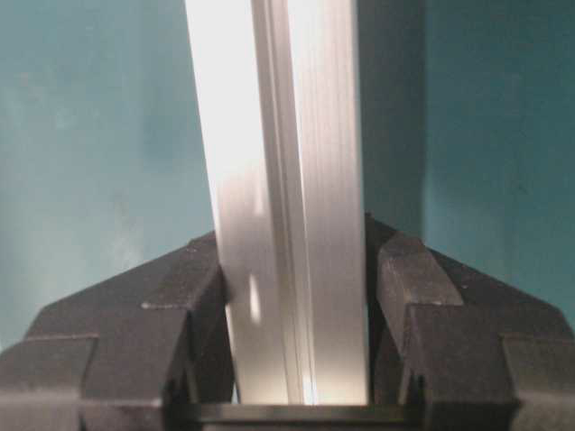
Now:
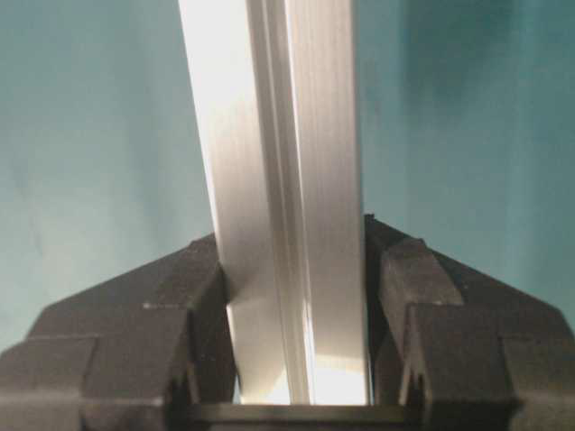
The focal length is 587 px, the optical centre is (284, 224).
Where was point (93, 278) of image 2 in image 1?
out of view
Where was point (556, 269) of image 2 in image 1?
out of view
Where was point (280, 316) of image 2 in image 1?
moved
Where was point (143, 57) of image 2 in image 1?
out of view
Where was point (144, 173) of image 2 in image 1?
out of view
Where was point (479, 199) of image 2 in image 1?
hidden
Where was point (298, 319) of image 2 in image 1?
moved
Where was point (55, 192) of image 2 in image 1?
out of view
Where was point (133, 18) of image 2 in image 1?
out of view
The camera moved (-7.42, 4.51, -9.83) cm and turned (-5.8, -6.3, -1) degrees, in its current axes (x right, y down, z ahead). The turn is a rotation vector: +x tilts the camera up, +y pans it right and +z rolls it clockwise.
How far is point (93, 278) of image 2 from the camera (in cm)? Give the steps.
In image 1: out of view, so can't triangulate
Depth by eye ≈ 35.9 cm
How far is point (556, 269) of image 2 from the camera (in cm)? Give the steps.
In image 1: out of view, so can't triangulate
Depth by eye ≈ 32.7 cm
